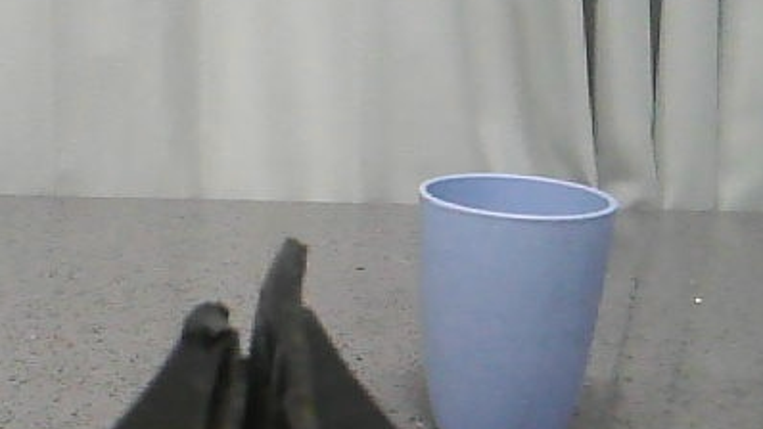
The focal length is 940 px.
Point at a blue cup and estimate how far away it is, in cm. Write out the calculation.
Pixel: (514, 244)
Edges: (422, 316), (595, 316)
Size in pixels = 595 - 422 = 173 px
True size: about 6.7 cm
Depth = focal length * true size / size in pixels = 940 * 6.7 / 173 = 36.4 cm
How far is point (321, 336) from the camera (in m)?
0.103
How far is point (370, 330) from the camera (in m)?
0.525
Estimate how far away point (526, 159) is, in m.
0.812
